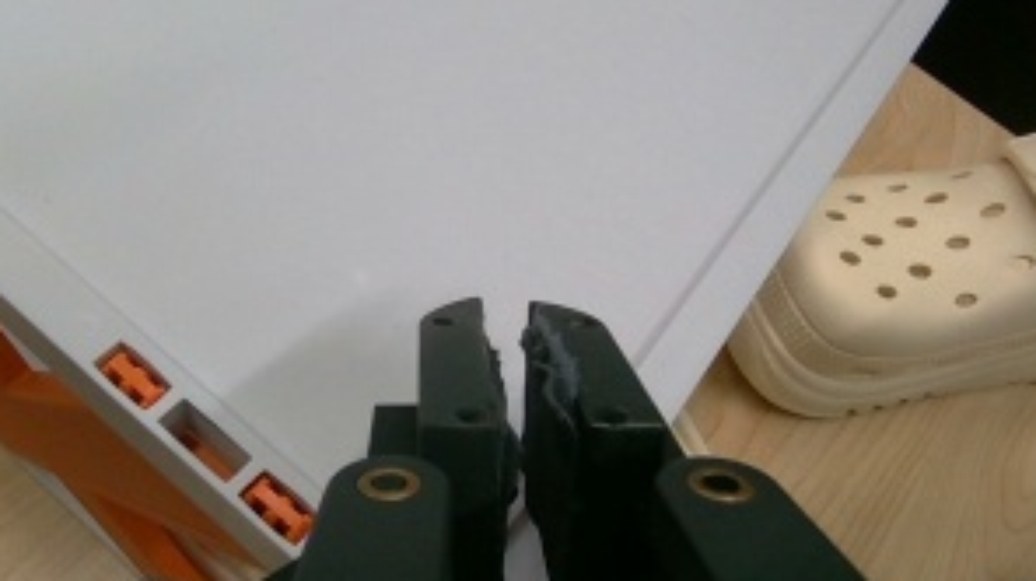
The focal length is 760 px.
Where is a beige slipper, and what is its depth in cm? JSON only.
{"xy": [964, 278], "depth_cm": 30.2}
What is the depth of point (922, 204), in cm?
32.2
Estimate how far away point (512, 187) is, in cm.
13.0
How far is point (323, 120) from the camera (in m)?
0.125
